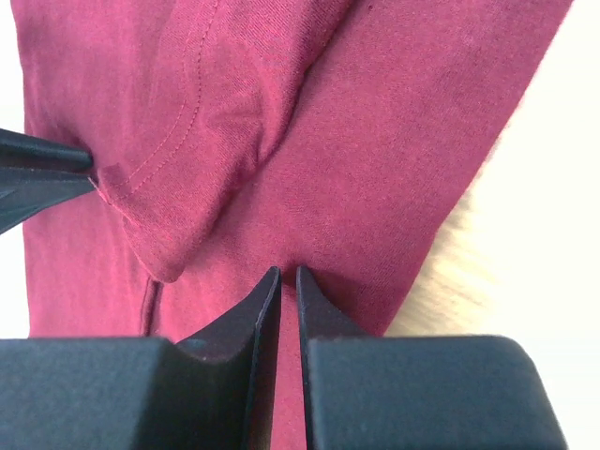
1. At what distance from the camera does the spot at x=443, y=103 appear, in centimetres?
10.9 centimetres
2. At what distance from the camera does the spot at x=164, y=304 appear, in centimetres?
18.8 centimetres
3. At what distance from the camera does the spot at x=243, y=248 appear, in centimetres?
15.2 centimetres
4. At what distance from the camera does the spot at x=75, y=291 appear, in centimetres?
23.5 centimetres
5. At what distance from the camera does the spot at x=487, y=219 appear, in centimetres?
11.3 centimetres
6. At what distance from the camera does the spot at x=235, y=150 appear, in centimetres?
13.5 centimetres
